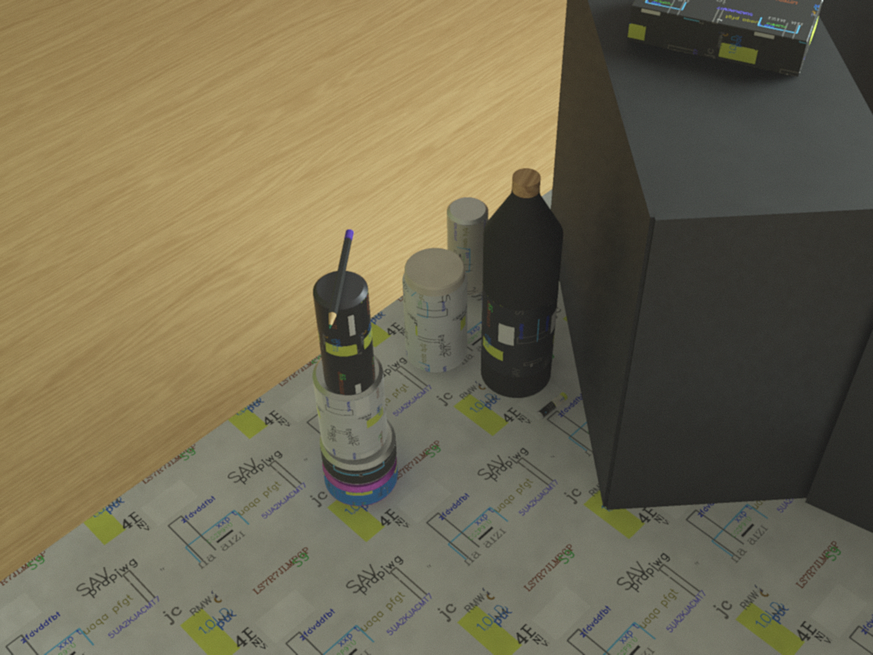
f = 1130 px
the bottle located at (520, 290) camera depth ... 1.25 metres
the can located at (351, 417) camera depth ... 1.18 metres
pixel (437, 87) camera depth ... 3.28 metres
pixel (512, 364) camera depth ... 1.34 metres
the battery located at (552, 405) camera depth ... 1.36 metres
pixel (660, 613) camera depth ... 1.18 metres
